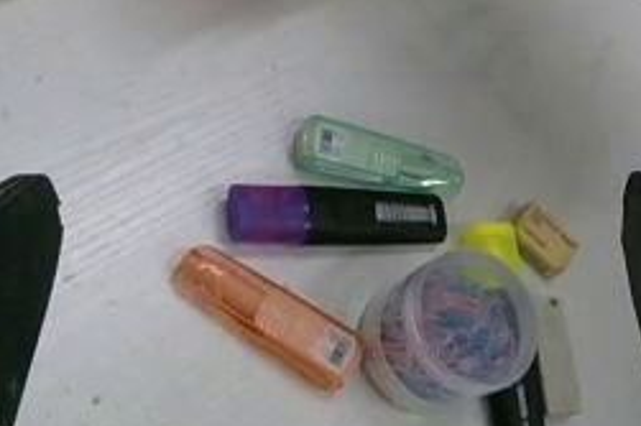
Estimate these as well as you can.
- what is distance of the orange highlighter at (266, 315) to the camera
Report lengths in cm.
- 41.0 cm.
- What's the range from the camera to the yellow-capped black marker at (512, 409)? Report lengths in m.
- 0.440 m.
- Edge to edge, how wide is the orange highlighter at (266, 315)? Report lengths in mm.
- 26 mm.
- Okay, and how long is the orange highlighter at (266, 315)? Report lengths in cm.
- 8.7 cm.
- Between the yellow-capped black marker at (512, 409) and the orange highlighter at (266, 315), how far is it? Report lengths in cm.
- 12.0 cm.
